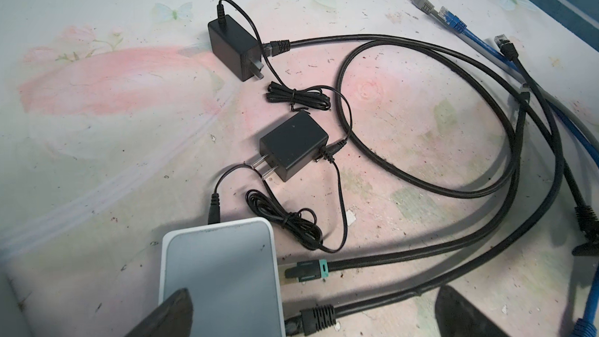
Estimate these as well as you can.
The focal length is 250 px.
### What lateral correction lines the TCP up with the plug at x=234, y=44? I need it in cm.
left by 7.0 centimeters

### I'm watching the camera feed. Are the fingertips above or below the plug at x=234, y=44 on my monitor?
below

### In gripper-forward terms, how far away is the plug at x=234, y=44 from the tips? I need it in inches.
7.5 inches

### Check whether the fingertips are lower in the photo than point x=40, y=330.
no

